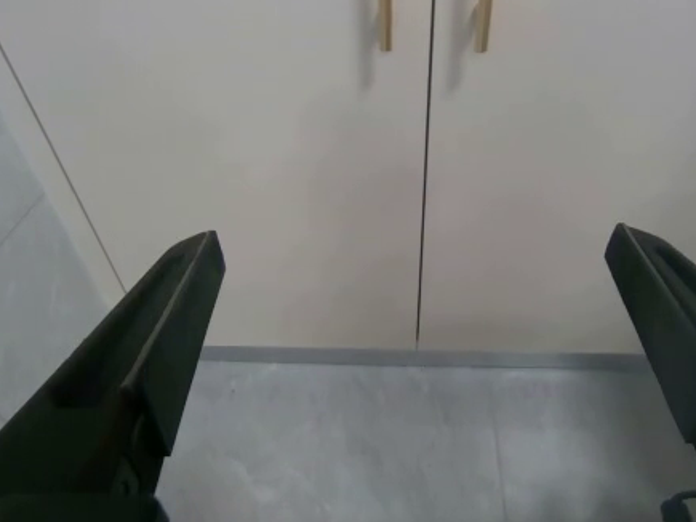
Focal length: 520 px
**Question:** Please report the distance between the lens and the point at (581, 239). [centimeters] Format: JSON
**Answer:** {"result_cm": 59.0}

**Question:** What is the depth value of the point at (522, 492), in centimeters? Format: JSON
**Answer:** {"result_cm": 69.3}

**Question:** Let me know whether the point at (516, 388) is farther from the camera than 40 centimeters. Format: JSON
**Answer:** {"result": true}

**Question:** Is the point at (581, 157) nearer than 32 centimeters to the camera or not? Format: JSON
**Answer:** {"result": false}

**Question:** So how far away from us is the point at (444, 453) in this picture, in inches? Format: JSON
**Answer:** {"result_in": 29.1}

